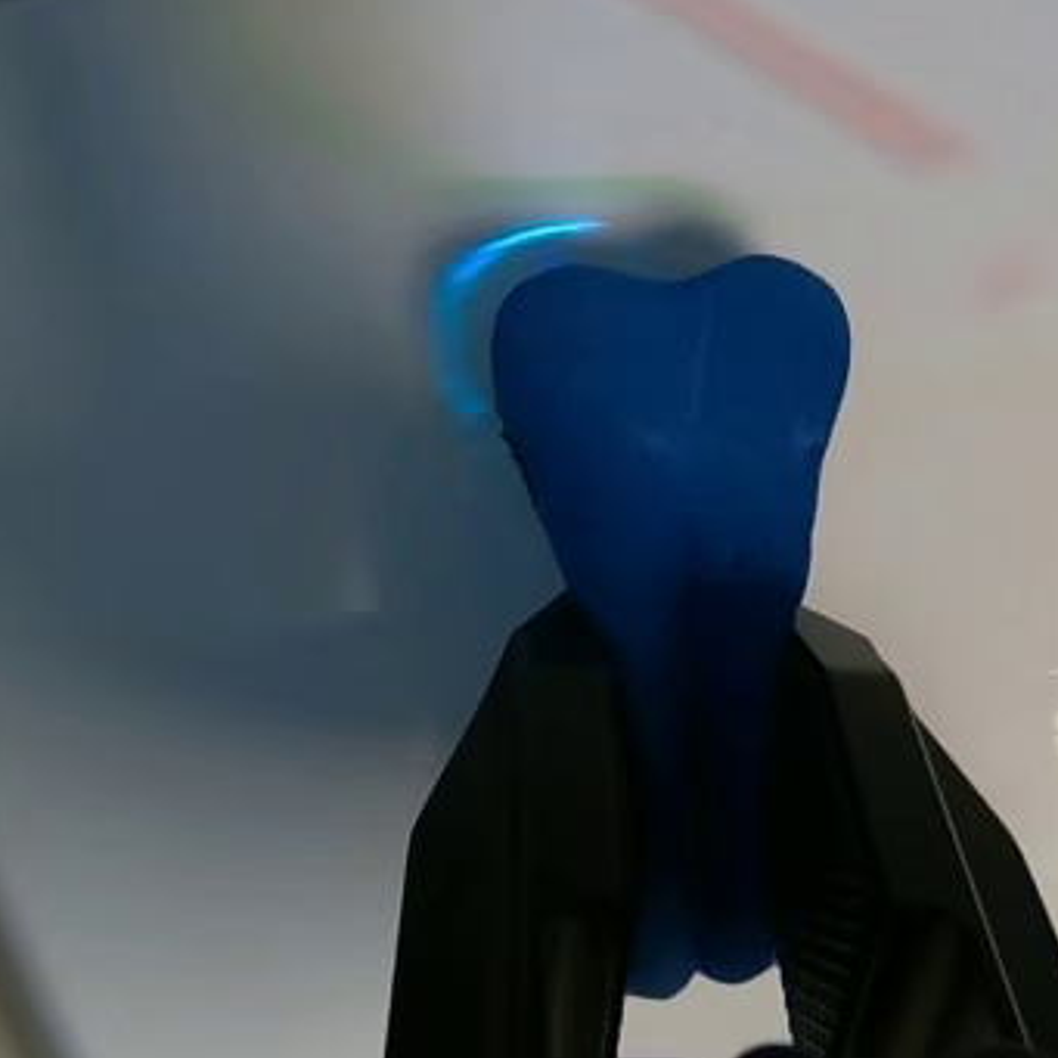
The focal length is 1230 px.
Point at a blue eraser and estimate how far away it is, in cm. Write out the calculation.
Position in the image: (665, 407)
Edge pixels: (667, 280), (693, 971)
Size in pixels = sqrt((693 - 667)^2 + (971 - 280)^2) = 691 px
Real size ≈ 7.1 cm
Distance = focal length * real size / size in pixels = 1230 * 7.1 / 691 = 12.6 cm
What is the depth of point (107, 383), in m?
0.154
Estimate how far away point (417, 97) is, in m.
0.148
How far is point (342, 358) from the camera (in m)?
0.155
